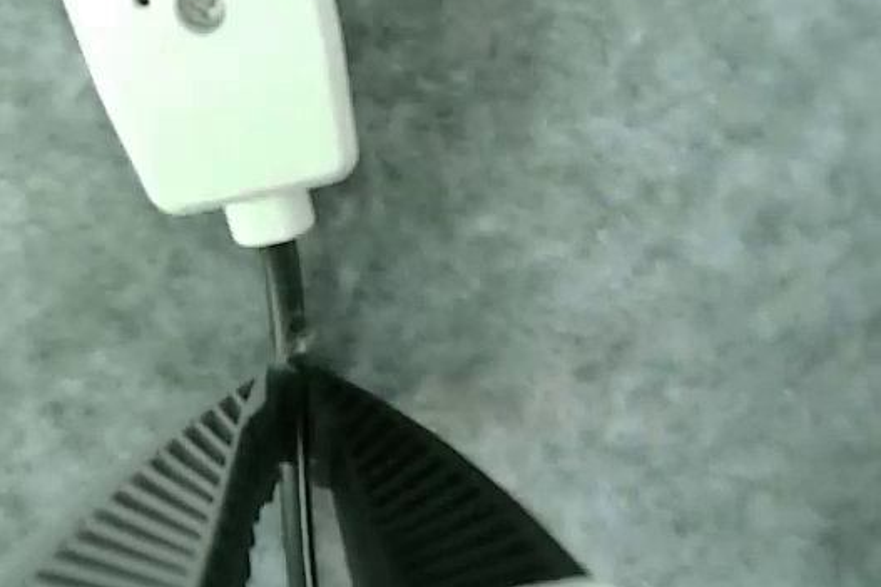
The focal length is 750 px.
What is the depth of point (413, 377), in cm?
12.2
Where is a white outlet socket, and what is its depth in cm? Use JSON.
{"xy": [199, 25], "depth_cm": 8.6}
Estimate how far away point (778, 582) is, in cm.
13.2
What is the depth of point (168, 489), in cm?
9.4
